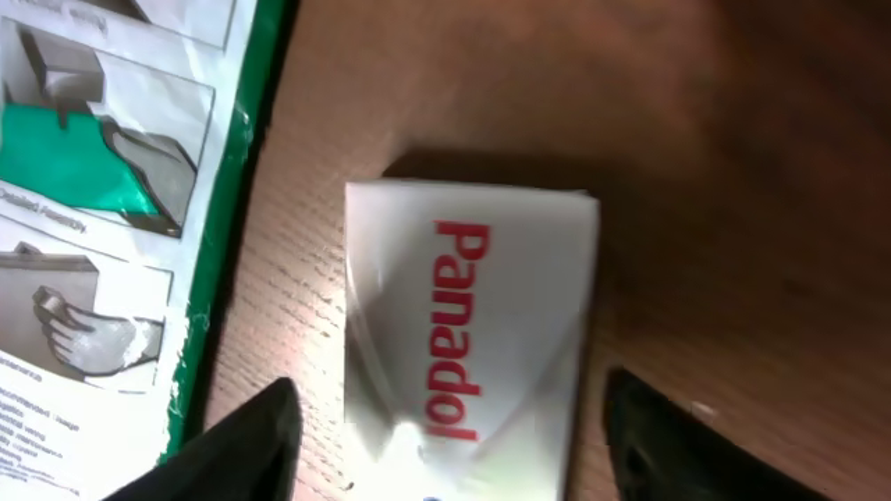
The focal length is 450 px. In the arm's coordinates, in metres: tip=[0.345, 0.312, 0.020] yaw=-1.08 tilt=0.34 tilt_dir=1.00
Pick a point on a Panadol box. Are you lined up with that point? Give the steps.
Panadol box: at (474, 347)
Spot straight below the gripper: (440, 414)
Gap right in the image ≈ 0.008 m
Gap up in the image ≈ 0.016 m
Image right, in the arm's axes = (cos(yaw), sin(yaw)) = (cos(-1.08), sin(-1.08)) = (0.471, -0.882)
Image up, in the arm's axes = (-sin(yaw), cos(yaw)) = (0.882, 0.471)
Move = gap right × image right + gap up × image up = 0.008 × (0.471, -0.882) + 0.016 × (0.882, 0.471) = (0.018, 0.000) m
Target = tip + move = (0.345, 0.312) + (0.018, 0.000) = (0.363, 0.312) m
Length of the move = √(0.018² + 0.000²) = 0.018 m
Lined up (within 0.02 m)? 0.018 < 0.02, so yes
